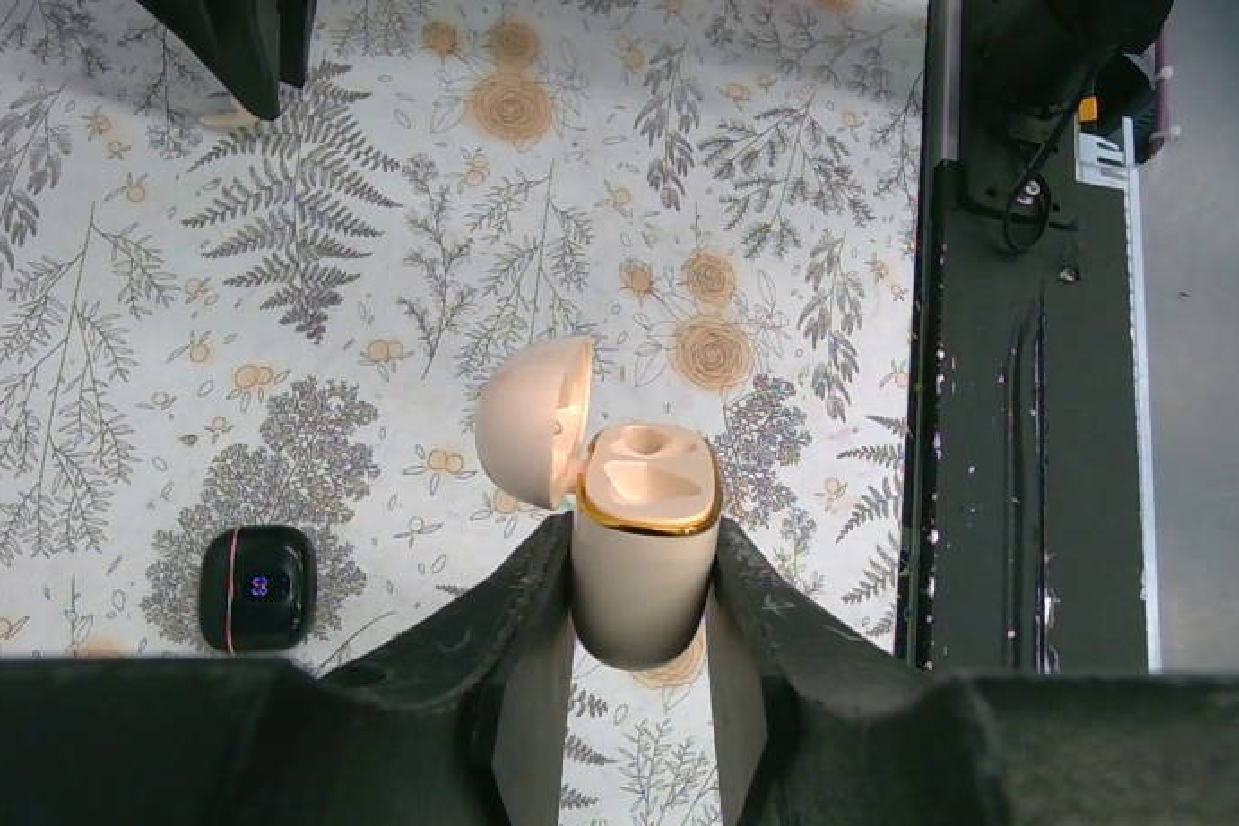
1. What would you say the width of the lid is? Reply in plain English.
I'd say 0.016 m.
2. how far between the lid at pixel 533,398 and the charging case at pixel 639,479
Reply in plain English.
Looks like 0.019 m.
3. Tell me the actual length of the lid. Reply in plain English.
0.025 m or so.
